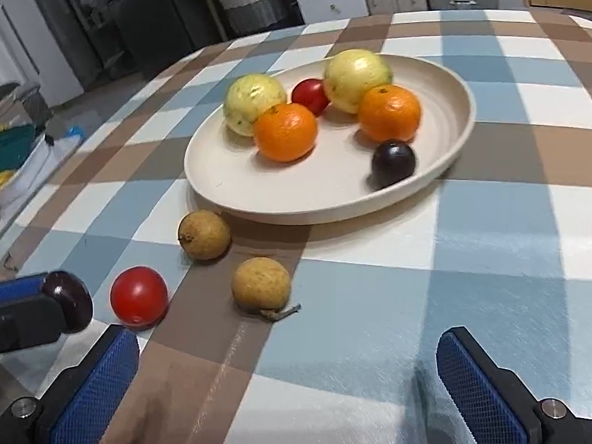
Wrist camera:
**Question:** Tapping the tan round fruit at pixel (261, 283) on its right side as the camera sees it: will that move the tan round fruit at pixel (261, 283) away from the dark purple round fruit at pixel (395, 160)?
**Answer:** Yes.

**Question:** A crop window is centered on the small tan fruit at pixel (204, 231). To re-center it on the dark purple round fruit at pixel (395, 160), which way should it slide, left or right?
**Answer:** Right.

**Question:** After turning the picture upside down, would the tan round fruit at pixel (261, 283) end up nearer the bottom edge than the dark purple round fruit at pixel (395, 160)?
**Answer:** No.

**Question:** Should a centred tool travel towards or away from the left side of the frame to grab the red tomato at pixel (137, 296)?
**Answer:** Towards.

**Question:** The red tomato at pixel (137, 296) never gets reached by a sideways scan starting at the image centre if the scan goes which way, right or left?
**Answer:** Right.

